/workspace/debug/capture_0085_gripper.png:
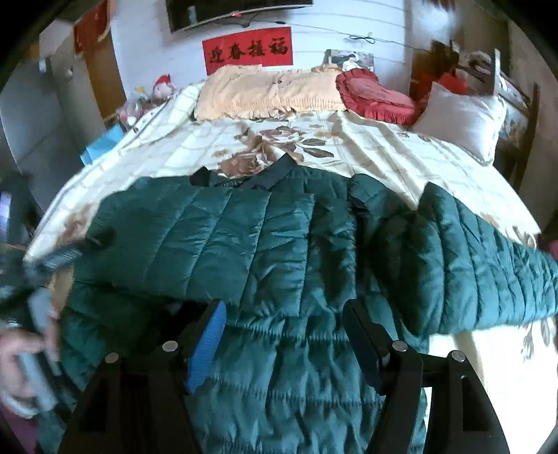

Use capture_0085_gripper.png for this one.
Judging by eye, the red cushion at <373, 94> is 63.9 centimeters from the camera.
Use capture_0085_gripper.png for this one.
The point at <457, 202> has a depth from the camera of 18.7 centimeters.
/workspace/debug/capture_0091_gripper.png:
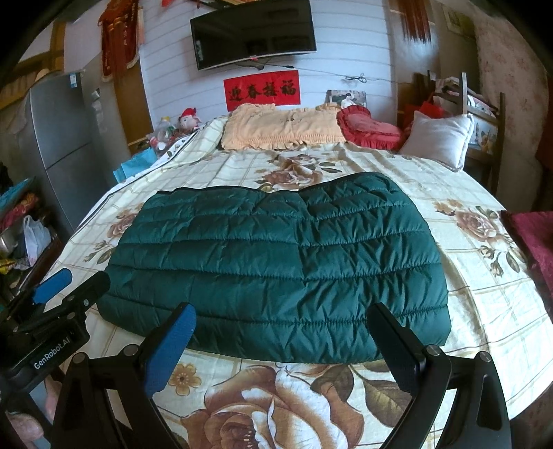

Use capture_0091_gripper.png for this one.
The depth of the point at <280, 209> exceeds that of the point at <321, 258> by 5.5 centimeters.
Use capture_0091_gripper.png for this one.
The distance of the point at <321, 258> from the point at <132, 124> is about 187.0 centimeters.
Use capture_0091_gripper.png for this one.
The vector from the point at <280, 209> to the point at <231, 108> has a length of 128.1 centimeters.
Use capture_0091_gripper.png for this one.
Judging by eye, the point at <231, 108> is 117.3 centimeters from the camera.
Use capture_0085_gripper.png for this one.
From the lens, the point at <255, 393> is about 12.7 centimeters away.
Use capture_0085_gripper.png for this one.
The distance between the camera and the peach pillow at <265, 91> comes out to 71.8 centimeters.
